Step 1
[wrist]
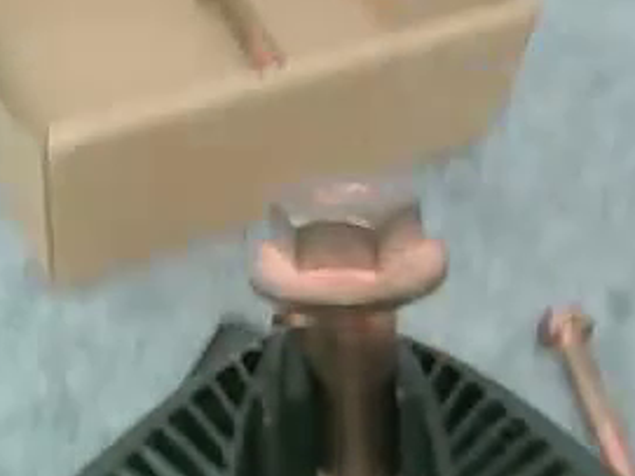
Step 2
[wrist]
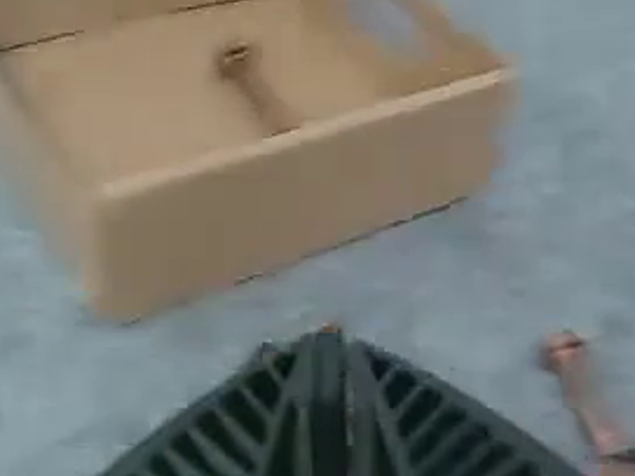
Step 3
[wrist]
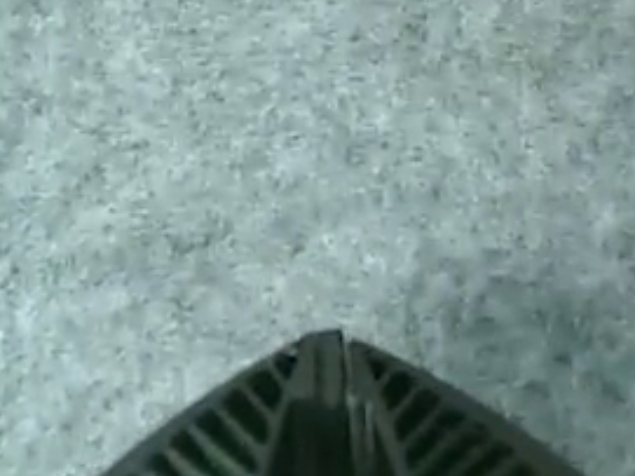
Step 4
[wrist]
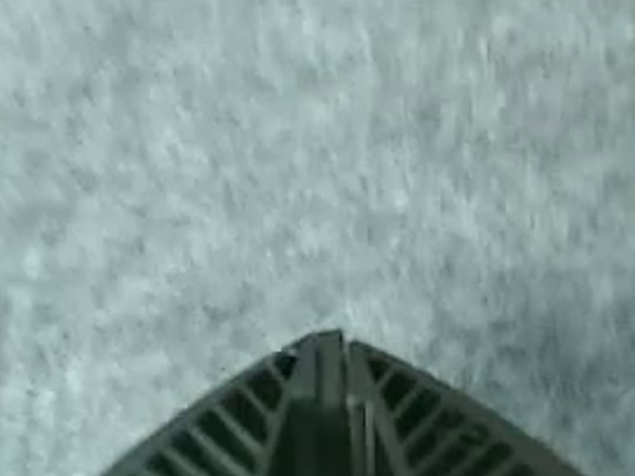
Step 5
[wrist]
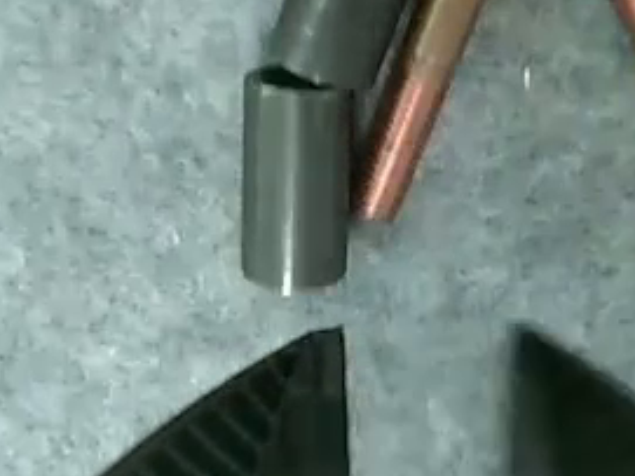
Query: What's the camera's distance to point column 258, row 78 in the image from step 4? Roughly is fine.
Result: About 8 inches
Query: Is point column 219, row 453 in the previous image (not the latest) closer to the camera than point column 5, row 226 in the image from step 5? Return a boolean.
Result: True
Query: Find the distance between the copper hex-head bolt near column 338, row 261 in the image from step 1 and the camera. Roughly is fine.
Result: About 4 inches
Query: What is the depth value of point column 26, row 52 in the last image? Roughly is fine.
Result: About 7 inches
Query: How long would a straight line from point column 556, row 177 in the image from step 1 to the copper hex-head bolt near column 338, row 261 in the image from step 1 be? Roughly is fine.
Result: About 13 inches
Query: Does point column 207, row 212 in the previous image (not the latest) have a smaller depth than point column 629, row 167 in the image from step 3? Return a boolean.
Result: False
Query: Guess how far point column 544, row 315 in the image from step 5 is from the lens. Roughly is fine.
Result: About 8 inches
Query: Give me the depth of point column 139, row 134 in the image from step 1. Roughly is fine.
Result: About 12 inches
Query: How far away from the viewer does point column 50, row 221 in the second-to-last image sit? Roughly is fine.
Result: About 8 inches
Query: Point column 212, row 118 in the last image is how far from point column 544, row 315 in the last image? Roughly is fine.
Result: About 3 inches
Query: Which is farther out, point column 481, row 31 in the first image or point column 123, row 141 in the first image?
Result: Point column 481, row 31 in the first image
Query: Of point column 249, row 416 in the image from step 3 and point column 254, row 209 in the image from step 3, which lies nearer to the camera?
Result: Point column 249, row 416 in the image from step 3
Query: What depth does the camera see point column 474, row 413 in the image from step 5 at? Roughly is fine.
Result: About 8 inches
